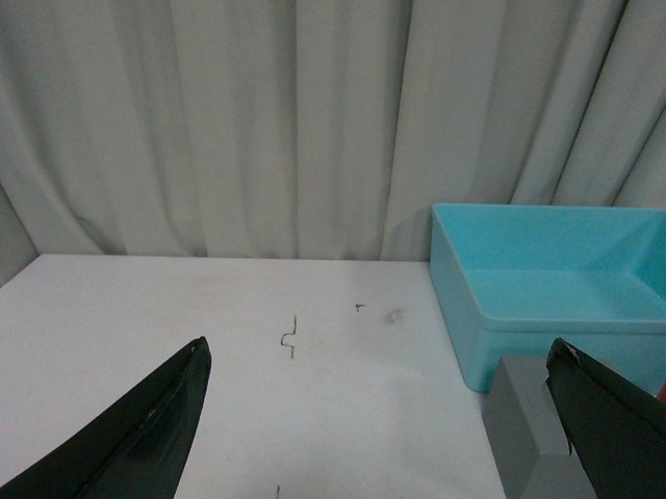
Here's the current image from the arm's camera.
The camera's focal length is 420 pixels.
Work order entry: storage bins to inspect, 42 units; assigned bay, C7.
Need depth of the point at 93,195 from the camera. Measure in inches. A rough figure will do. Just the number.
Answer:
22
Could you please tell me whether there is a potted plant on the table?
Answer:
No, there isn't.
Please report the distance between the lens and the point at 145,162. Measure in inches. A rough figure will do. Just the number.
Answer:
20
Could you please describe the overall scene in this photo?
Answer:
A white tabletop with a few dark marks stands in front of a pale grey curtain. On the right are an open light-blue bin and a grey block, with a bit of something red at the edge of the view. Two dark gripper fingers reach in from the bottom of the photo.
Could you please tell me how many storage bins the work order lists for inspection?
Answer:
The work order lists 42 units for inspection.
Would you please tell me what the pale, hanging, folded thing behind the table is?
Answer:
It is a curtain.
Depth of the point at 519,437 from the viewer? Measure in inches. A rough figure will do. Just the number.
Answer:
12
